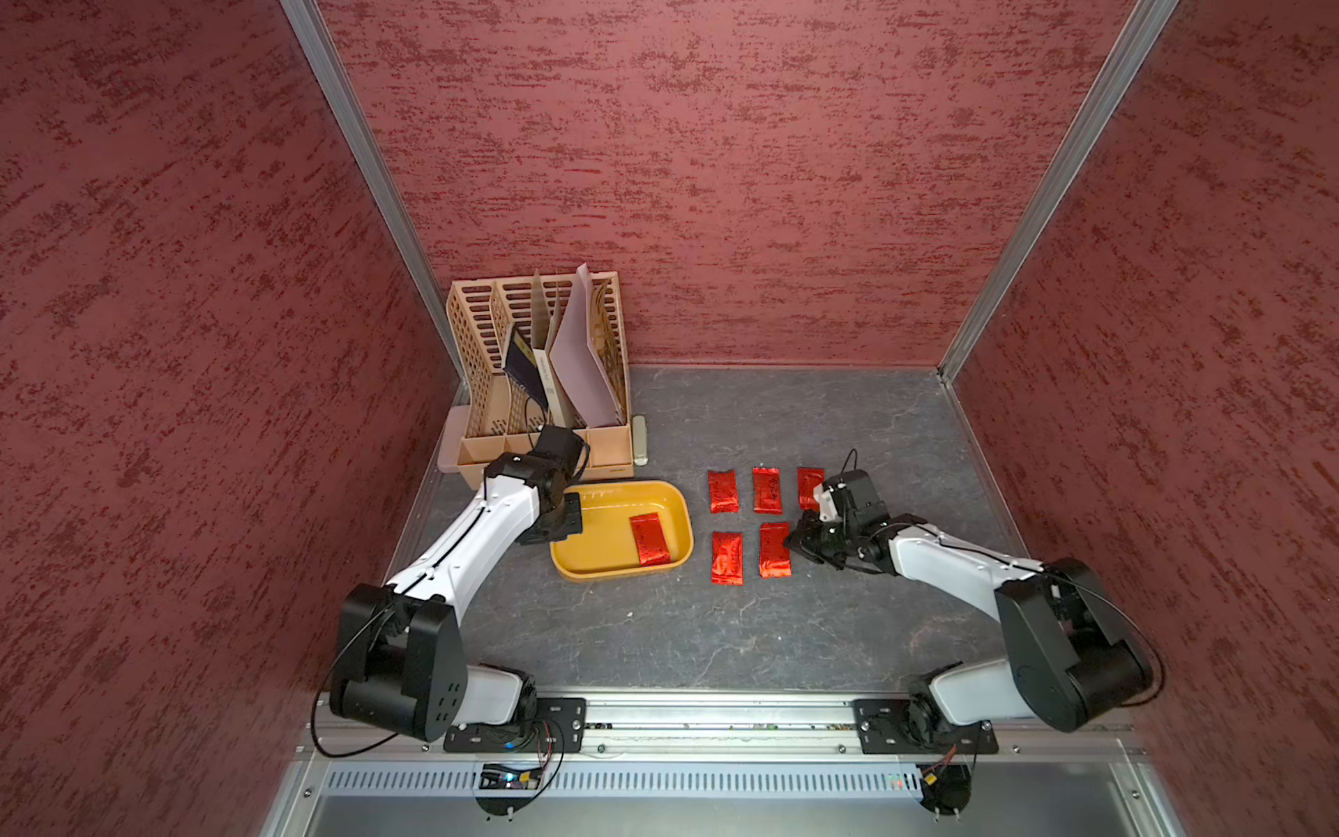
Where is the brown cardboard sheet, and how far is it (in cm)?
(539, 304), 101.3 cm
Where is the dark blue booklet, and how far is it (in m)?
(519, 365), 0.999 m
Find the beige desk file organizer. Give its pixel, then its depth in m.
(538, 355), 0.841 m
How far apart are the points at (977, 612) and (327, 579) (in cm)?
106.8
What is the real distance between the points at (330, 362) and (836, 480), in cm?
80.9
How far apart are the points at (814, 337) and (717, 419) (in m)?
0.314
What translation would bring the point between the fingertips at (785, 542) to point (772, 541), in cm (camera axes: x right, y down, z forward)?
-2.2, 0.2, 1.2
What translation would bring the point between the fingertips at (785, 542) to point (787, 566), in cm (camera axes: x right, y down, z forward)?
-0.2, 3.6, -2.5
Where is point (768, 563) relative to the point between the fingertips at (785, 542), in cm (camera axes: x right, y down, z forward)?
-3.3, 3.3, -1.8
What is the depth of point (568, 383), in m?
0.905
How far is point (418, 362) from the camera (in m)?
1.057
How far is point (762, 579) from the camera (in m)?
0.903
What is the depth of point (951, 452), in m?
1.087
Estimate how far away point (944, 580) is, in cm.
57.7
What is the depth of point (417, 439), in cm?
105.7
